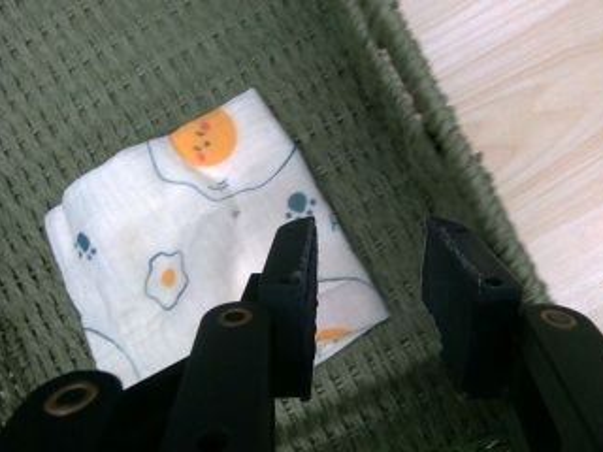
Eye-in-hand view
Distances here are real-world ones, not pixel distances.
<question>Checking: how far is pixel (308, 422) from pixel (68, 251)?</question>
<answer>Approximately 6.4 inches</answer>
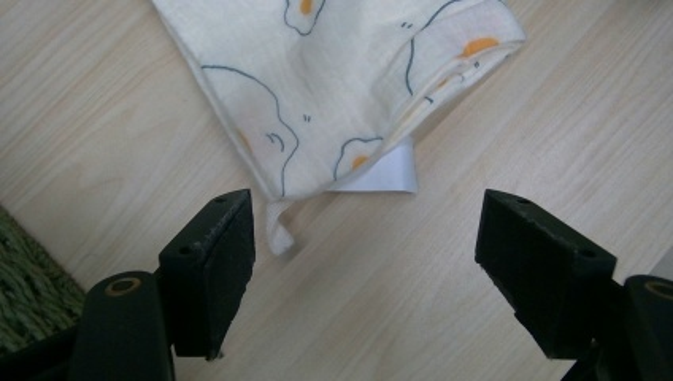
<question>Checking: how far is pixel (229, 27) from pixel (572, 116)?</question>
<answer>Approximately 7.4 inches</answer>
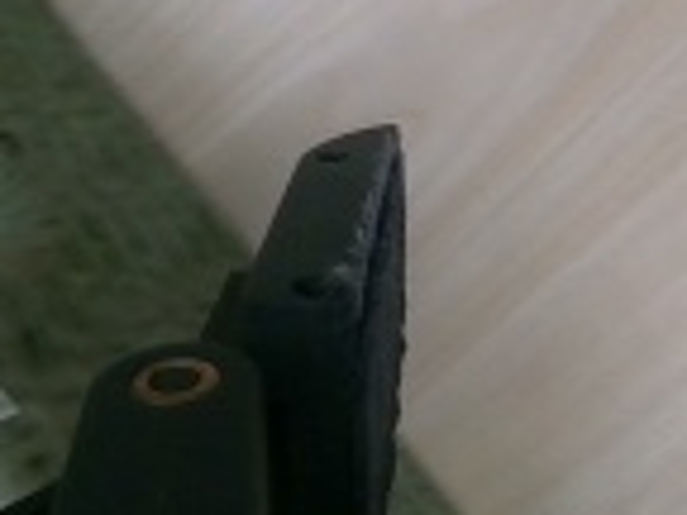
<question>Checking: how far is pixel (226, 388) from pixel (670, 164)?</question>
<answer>Approximately 7.0 inches</answer>
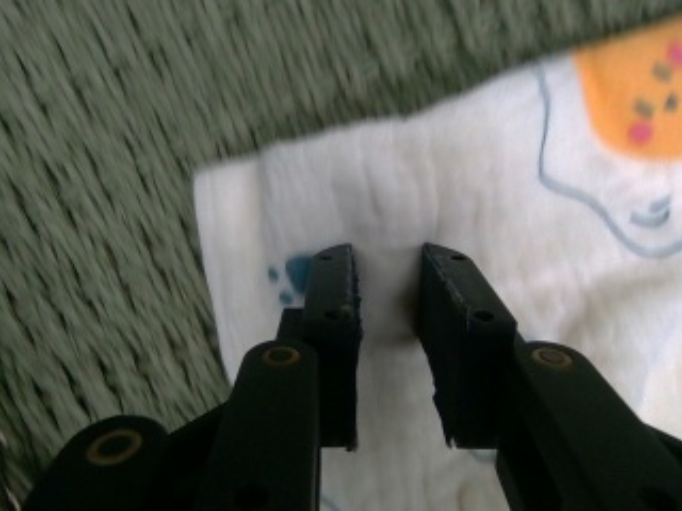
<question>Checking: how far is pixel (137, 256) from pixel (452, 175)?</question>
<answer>Approximately 3.3 inches</answer>
